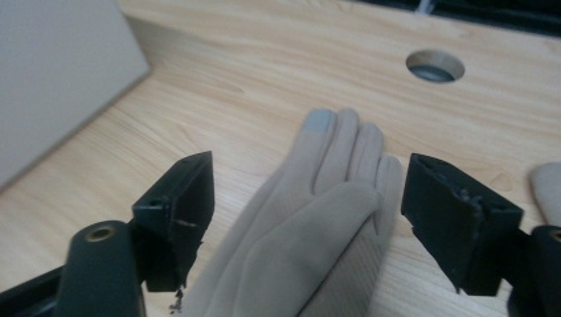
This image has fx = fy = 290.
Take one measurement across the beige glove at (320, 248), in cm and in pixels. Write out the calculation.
True size: about 8.7 cm
Edge pixels: (250, 201), (374, 284)
Size in the image = sqrt((374 - 250)^2 + (284 - 201)^2) = 149 px
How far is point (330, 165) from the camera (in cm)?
19.9
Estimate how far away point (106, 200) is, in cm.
19.4
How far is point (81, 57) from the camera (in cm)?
21.7
